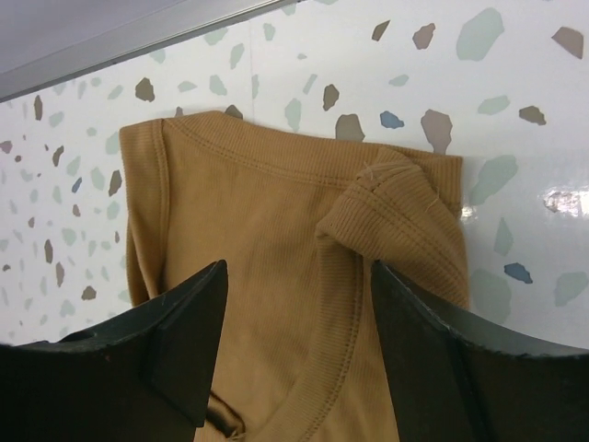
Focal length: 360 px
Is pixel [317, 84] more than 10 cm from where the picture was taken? Yes.
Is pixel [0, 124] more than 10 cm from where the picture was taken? Yes.
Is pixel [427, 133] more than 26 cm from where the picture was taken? No.
